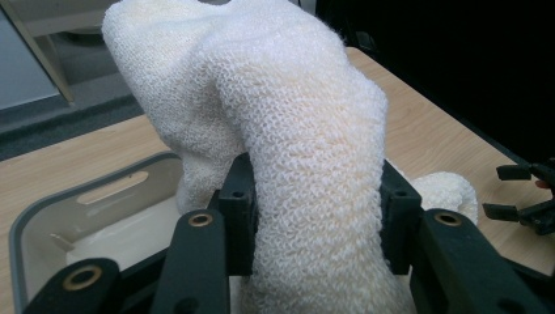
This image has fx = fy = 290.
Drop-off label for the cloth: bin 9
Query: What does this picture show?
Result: It shows a cream-white textured cloth between the black jaws of my gripper, with a pale open bin on a wooden table beside it.
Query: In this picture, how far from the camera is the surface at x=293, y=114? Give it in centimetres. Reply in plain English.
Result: The distance from the camera to the surface at x=293, y=114 comes out to 8.0 cm.
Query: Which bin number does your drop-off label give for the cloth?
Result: Bin 9
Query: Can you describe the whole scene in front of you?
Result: My black gripper is around a bunched-up, cream-white textured cloth above a light wood table. A pale open bin with a grey rim and a handle slot sits to the left, and part of another black gripper-like device shows at the right edge. Beyond the table, the background is dark on the right and greyish on the left.
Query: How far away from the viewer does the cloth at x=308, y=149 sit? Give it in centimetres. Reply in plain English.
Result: The cloth at x=308, y=149 appears at a camera distance of 7.8 cm.
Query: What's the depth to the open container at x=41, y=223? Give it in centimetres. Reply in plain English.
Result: The picture puts the open container at x=41, y=223 at a depth of 31.2 cm.
